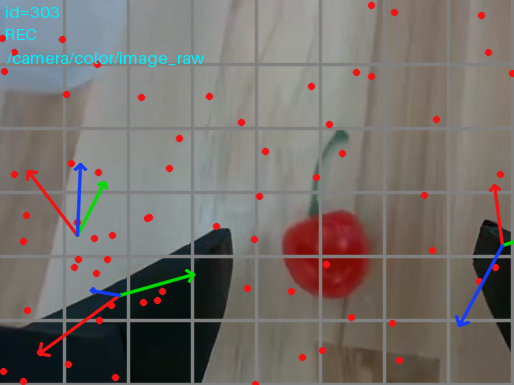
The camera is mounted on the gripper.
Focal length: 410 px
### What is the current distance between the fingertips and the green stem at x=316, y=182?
Looks like 1.3 in.

